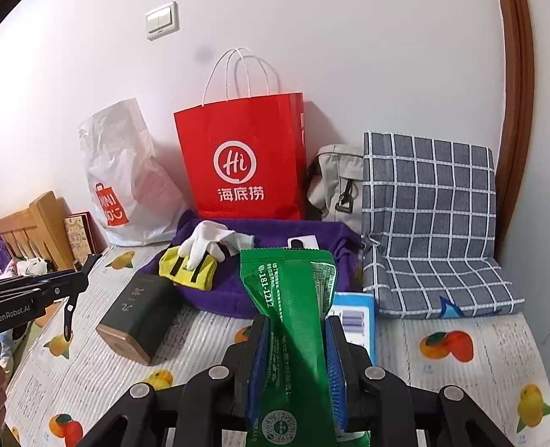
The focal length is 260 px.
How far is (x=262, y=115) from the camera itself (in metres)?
0.43

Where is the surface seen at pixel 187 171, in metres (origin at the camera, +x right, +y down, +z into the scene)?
(-0.181, -0.111, 0.520)

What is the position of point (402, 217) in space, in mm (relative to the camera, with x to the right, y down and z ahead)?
(205, -14, 391)

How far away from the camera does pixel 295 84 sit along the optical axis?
50.0 centimetres

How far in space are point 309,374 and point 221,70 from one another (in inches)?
23.38

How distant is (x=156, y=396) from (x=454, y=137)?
0.65 m

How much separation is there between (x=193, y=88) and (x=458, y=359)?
712 mm

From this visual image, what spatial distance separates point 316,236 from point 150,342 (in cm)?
33.0

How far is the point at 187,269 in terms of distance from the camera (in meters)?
0.40

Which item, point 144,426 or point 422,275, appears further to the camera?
point 422,275

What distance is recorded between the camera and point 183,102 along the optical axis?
558 millimetres

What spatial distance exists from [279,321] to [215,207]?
0.46 meters

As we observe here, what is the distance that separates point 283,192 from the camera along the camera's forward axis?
0.50m

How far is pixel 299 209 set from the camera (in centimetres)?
51.2

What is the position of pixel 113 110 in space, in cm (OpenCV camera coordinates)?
(-30.4, -22.2, 39.3)

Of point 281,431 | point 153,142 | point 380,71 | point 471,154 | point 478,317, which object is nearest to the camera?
point 281,431

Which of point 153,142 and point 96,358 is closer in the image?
point 96,358

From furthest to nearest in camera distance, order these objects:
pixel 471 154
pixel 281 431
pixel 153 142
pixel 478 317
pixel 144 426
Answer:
1. pixel 153 142
2. pixel 471 154
3. pixel 478 317
4. pixel 281 431
5. pixel 144 426

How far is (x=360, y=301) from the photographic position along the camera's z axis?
285 mm

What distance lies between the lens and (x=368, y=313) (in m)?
0.27

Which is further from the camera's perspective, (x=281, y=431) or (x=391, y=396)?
(x=281, y=431)

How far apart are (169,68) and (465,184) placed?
0.68 metres

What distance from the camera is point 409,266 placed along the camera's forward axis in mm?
387
